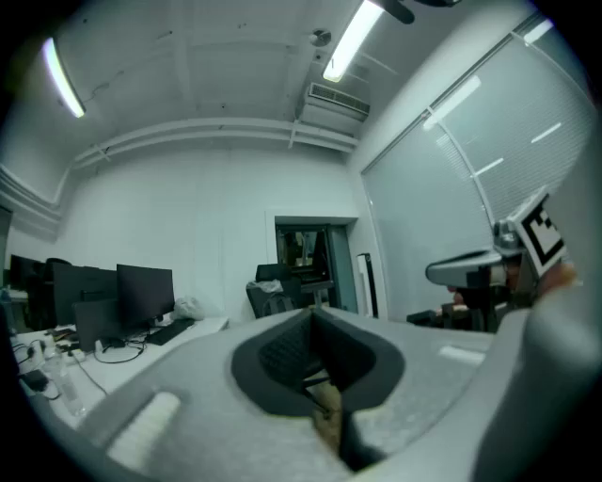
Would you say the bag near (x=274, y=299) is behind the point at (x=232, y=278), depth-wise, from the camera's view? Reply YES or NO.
NO.
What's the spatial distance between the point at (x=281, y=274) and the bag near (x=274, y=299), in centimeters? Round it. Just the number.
28
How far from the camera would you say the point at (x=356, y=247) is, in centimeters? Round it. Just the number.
195
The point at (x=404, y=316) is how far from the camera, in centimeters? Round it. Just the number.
124
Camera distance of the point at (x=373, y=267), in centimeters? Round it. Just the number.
164
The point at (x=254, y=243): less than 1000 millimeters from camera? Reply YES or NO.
NO.
